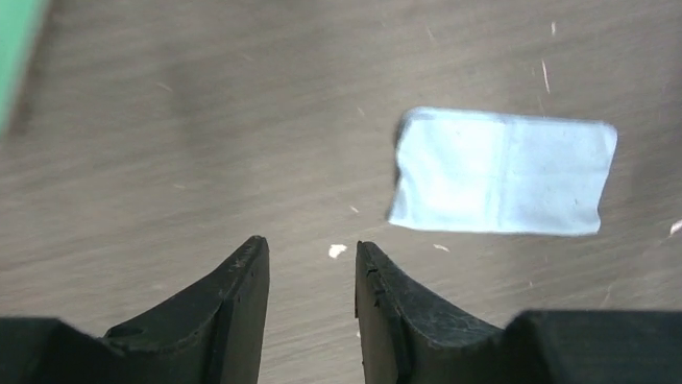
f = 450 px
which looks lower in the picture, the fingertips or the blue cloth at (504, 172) the fingertips
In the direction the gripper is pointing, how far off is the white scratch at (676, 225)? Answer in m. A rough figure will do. 0.09 metres
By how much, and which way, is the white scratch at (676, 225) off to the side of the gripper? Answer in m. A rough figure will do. right: 0.24 metres
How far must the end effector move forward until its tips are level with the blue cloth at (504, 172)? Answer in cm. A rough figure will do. 10 centimetres
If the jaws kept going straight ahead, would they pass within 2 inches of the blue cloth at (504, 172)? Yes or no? no
